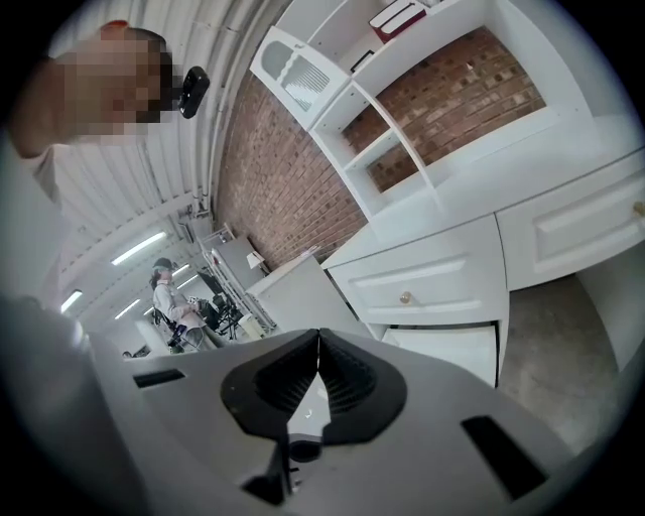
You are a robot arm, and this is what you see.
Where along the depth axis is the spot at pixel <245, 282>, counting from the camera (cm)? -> 205.3 cm
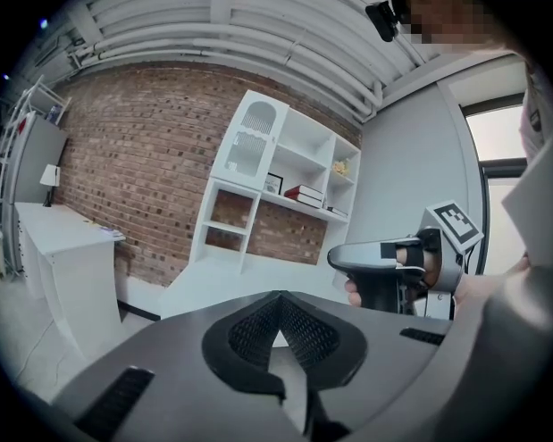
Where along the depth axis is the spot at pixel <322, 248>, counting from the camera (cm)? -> 119.8 cm
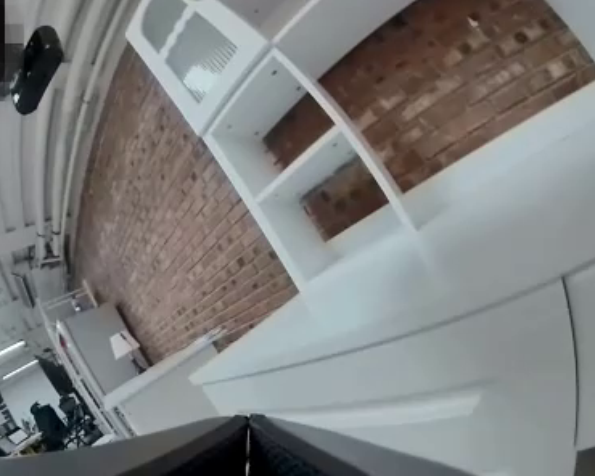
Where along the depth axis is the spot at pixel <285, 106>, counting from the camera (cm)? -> 72.8 cm
